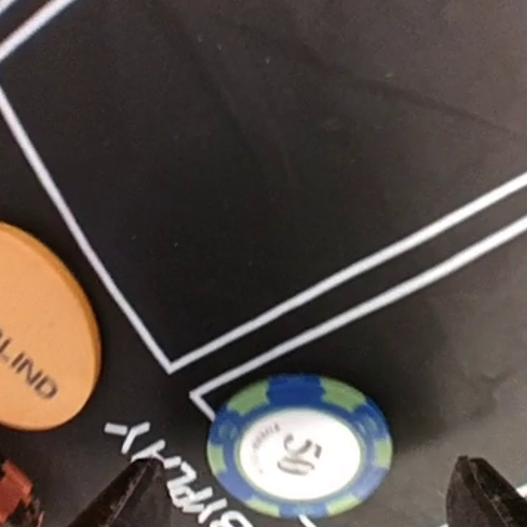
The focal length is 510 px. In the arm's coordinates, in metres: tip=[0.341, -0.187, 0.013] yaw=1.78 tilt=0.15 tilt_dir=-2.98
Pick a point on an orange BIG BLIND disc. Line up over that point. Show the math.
Orange BIG BLIND disc: at (5, 321)
Going straight down, the gripper lands at: (309, 463)
Offset right in the picture ≈ -0.063 m
Offset up in the picture ≈ 0.033 m
Picture right, in the arm's axes = (cos(yaw), sin(yaw)) = (cos(1.78), sin(1.78)) = (-0.208, 0.978)
Picture up, in the arm's axes = (-sin(yaw), cos(yaw)) = (-0.978, -0.208)
Move = offset right × picture right + offset up × picture up = -0.063 × (-0.208, 0.978) + 0.033 × (-0.978, -0.208) = (-0.019, -0.068) m
Goal = tip + move = (0.341, -0.187) + (-0.019, -0.068) = (0.322, -0.255) m
Distance to move = √((-0.019)² + (-0.068)²) = 0.071 m
Lined up before moving (within 0.02 m)? 0.071 ≥ 0.02, so no
